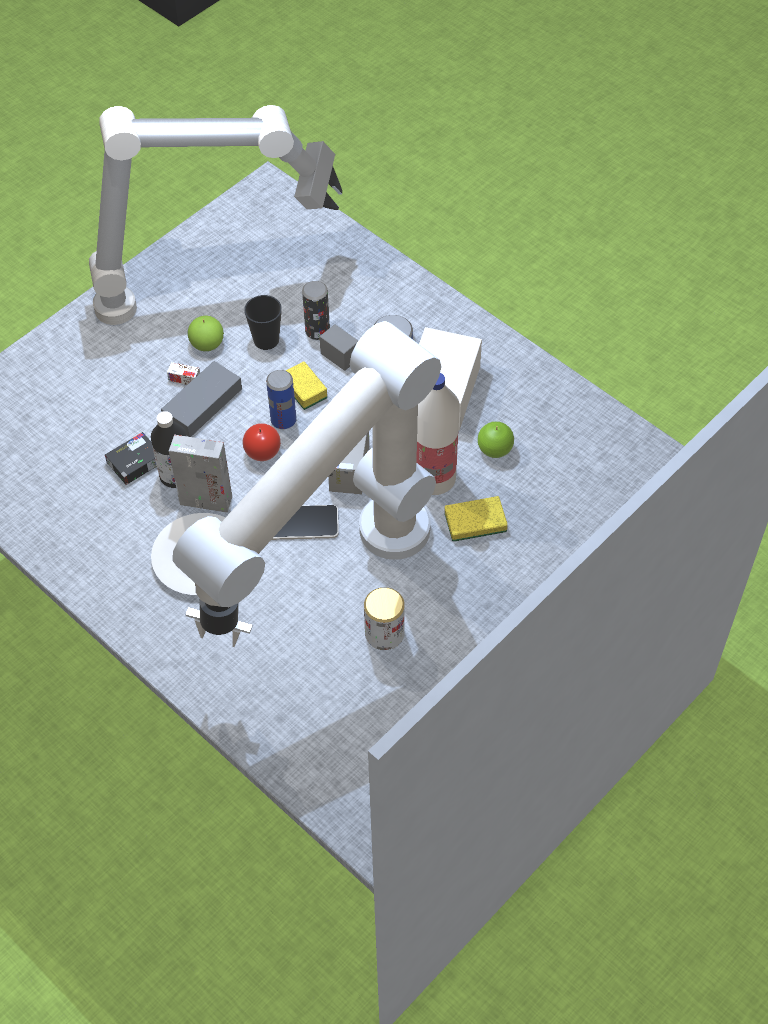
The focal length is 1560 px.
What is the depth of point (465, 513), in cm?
303.3
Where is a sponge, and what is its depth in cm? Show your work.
Location: (475, 518)
Endpoints: (447, 524), (503, 513)
Apparent size = √((503 − 447)² + (524 − 513)²) = 57 px
Actual size ≈ 11.2 cm
Distance = focal length × actual size ÷ apparent size = 1560 × 11.2 ÷ 57 = 306.5 cm
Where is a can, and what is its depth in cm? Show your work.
Location: (384, 618)
Endpoints: (364, 618), (404, 618)
Apparent size = 404 − 364 = 40 px
Actual size ≈ 7.2 cm
Distance = focal length × actual size ÷ apparent size = 1560 × 7.2 ÷ 40 = 280.8 cm
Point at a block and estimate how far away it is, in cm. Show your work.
Location: (337, 346)
Endpoints: (329, 358), (347, 333)
Apparent size = √((347 − 329)² + (358 − 333)²) = 31 px
Actual size ≈ 6.5 cm
Distance = focal length × actual size ÷ apparent size = 1560 × 6.5 ÷ 31 = 327.1 cm
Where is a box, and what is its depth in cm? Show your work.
Location: (182, 373)
Endpoints: (167, 371), (195, 376)
Apparent size = √((195 − 167)² + (376 − 371)²) = 28 px
Actual size ≈ 6.1 cm
Distance = focal length × actual size ÷ apparent size = 1560 × 6.1 ÷ 28 = 339.9 cm
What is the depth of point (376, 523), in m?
2.987
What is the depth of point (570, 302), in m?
4.349
